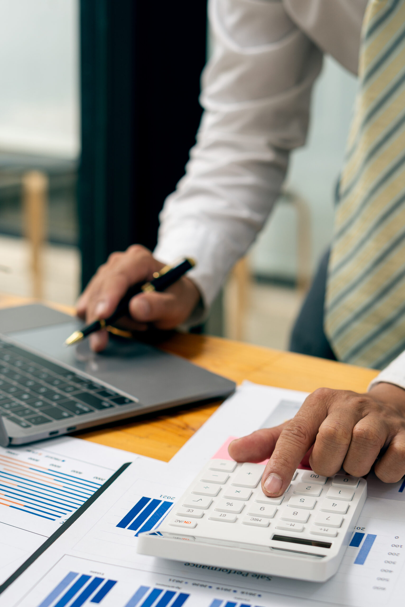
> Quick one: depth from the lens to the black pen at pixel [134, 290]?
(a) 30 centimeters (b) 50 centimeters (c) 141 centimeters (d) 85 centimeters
(d)
